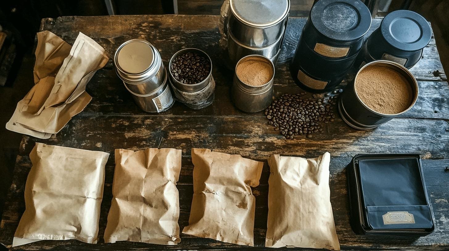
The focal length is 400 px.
1. What length does the cylindrical container at <361, 109> have? [meters] Return JSON.
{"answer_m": 0.182}
2. What length does the crumpled kraft paper bag at <59, 86> have? [meters] Return JSON.
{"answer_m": 0.263}
3. What length does the black metal canister at <397, 39> have? [meters] Return JSON.
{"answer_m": 0.181}
4. What length does the silver tin with lid at <144, 75> have? [meters] Return JSON.
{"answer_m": 0.162}
5. At what distance from the camera does the black metal canister at <397, 39> appear? [meters] Return JSON.
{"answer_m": 0.864}
6. Find the true width of the crumpled kraft paper bag at <59, 86>. [meters] Return JSON.
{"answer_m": 0.145}
7. Report the depth value at the cylindrical container at <361, 109>. [meters] Return JSON.
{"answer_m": 0.864}
